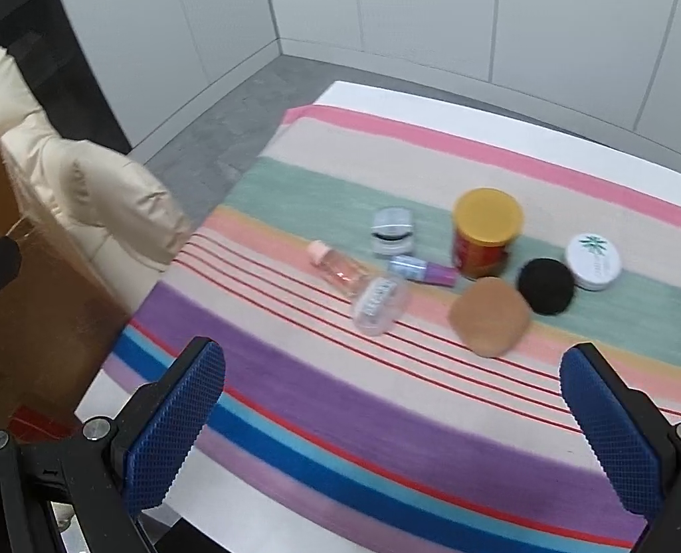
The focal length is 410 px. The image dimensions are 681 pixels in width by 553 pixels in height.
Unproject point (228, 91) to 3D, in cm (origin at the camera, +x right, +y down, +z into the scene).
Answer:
(-44.8, -69.4, 142.4)

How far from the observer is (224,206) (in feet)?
1.444

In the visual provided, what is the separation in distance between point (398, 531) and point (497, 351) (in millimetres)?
160

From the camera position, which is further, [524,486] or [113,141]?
[113,141]

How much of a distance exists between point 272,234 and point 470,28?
978 millimetres

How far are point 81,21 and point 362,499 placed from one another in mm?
1264

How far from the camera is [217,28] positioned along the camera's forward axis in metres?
1.217

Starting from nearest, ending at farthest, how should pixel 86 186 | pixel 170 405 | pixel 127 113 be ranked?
1. pixel 170 405
2. pixel 86 186
3. pixel 127 113

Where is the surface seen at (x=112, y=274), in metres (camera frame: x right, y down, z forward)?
(-0.301, 0.006, 0.480)

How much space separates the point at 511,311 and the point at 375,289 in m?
0.114

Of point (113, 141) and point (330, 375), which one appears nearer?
point (330, 375)

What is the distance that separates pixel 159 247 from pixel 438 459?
0.365 meters

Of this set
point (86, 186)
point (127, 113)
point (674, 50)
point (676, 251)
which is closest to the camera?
point (676, 251)

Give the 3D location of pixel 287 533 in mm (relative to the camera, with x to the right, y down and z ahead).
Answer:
(-45, 195, 264)

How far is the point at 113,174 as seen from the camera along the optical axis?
0.409 m

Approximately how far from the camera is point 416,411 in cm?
29.8

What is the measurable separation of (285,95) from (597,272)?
1.294 m

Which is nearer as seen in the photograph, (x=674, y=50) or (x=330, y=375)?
(x=330, y=375)

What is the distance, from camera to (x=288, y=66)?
1.458 meters

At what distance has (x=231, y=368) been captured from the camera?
0.340 metres

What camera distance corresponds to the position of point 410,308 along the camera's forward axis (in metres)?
0.345

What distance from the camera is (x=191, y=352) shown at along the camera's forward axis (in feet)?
0.335

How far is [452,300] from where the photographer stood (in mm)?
341
